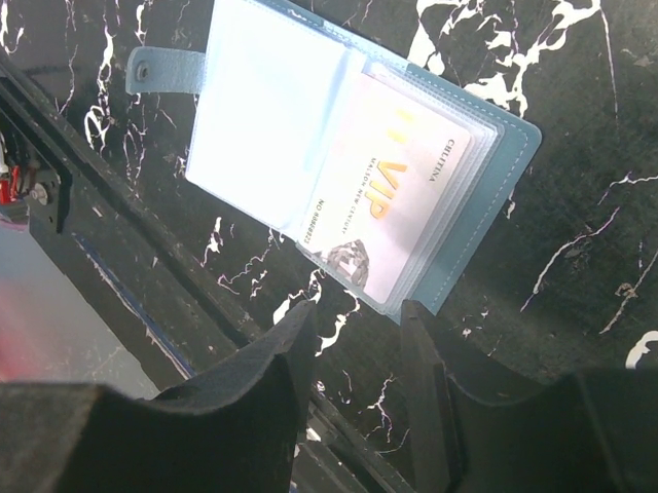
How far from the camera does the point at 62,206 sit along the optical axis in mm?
397

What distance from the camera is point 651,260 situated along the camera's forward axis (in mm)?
141

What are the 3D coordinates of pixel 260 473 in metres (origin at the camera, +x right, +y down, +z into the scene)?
(-0.011, 0.038, 0.075)

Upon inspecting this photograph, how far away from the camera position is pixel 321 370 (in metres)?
0.259

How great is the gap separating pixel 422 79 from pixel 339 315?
12.7cm

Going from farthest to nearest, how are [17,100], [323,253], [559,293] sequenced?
[17,100]
[323,253]
[559,293]

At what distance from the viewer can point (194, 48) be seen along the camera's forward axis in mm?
246

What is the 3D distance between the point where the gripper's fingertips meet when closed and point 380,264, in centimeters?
5.1

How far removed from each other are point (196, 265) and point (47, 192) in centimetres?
18.6

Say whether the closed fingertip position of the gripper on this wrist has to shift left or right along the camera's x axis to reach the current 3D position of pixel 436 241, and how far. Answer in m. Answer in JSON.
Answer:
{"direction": "right", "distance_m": 0.034}

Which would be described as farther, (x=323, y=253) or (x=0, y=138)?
(x=0, y=138)

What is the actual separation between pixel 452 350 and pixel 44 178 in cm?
41.2

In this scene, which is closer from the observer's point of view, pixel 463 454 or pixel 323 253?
pixel 463 454

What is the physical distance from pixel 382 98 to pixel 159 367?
304 mm

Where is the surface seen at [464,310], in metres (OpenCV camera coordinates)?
(0.059, 0.028, 0.191)

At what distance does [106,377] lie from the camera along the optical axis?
45.4 cm

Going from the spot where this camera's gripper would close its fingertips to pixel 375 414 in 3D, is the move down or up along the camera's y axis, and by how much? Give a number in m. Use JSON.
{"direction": "down", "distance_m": 0.072}

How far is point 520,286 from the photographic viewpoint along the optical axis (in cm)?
17.2

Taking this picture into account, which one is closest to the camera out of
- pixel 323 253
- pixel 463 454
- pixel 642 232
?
pixel 463 454

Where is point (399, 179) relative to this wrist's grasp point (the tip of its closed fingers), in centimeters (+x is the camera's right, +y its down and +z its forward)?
(1.9, -4.8, 3.0)

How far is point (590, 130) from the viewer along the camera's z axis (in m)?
0.142

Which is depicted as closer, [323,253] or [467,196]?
[467,196]

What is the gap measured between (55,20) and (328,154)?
25.4 centimetres

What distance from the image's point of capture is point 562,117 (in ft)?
0.478

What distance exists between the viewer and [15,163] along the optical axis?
1.354 feet

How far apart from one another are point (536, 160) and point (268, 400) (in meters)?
0.128

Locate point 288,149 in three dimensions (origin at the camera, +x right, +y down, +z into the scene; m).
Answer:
(-0.018, -0.045, 0.209)
